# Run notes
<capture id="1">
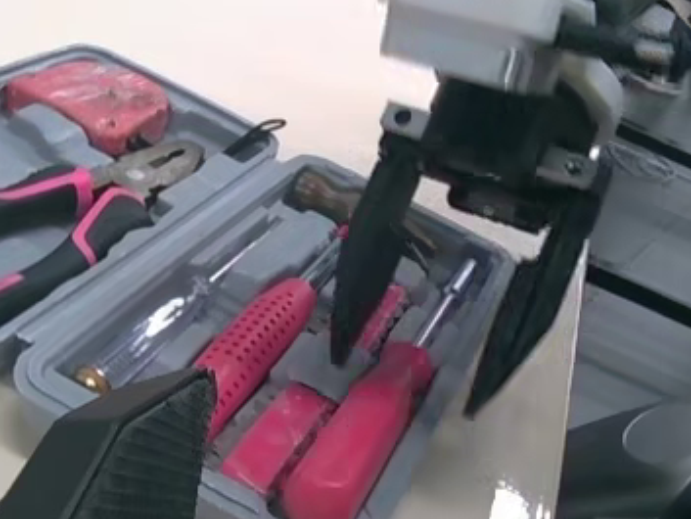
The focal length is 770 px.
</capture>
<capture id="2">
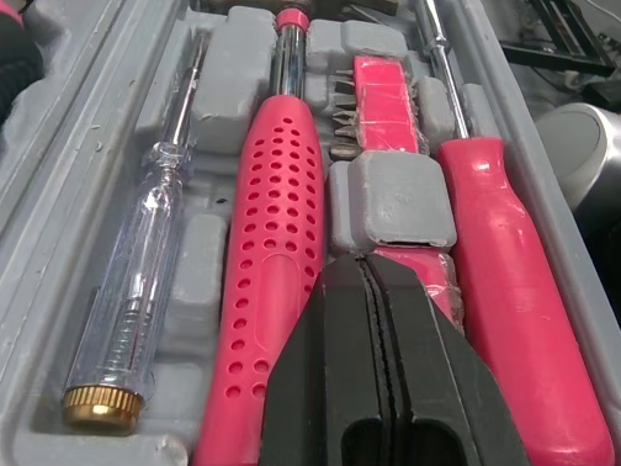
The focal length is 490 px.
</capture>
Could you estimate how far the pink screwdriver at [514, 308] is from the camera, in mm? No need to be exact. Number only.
98
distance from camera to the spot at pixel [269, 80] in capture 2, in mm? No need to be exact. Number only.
146
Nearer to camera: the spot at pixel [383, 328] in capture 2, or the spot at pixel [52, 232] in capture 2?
spot at pixel [383, 328] in capture 2
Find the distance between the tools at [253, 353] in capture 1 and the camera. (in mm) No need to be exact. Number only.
264
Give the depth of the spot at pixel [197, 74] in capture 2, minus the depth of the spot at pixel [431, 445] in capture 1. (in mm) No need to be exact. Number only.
-138
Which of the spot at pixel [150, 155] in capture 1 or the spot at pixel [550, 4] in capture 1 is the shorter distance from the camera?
spot at pixel [550, 4] in capture 1
